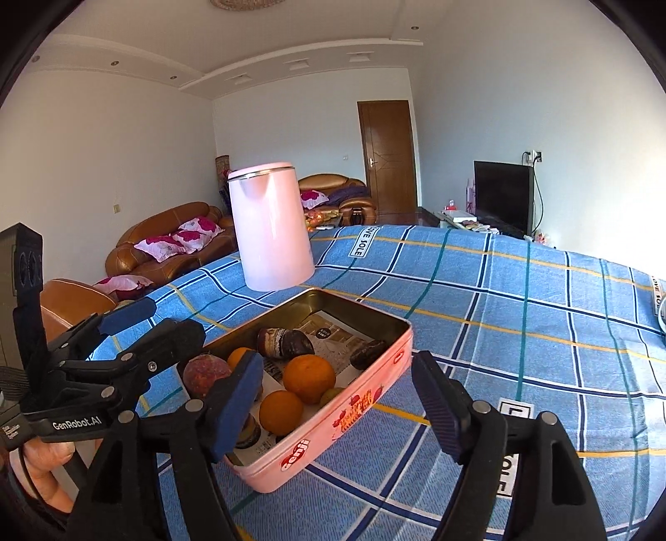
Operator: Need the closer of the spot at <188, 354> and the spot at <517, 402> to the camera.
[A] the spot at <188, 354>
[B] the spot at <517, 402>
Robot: [A] the spot at <188, 354>
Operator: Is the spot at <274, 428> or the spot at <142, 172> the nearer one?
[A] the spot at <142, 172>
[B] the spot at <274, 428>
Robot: [B] the spot at <274, 428>
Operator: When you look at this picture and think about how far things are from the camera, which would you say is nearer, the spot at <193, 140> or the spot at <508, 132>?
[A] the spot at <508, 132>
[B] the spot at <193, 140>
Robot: [A] the spot at <508, 132>
